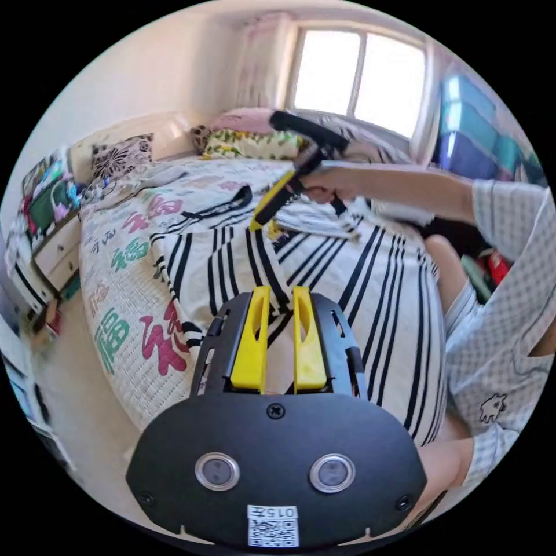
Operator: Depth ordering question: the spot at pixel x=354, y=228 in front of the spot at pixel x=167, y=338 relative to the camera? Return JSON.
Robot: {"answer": false}
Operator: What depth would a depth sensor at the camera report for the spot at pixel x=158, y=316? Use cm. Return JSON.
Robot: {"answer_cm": 21.6}
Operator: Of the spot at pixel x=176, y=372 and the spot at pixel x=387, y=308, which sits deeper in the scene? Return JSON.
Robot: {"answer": "spot at pixel x=387, y=308"}
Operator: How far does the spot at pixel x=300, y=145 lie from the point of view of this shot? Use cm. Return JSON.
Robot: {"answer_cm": 116.0}
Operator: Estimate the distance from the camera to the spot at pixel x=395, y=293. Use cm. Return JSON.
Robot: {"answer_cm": 28.4}
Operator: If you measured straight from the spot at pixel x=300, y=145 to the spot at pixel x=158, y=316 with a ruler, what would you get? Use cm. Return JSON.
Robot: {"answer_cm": 166.3}
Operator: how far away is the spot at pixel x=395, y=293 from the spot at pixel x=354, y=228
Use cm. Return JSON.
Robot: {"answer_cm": 24.3}
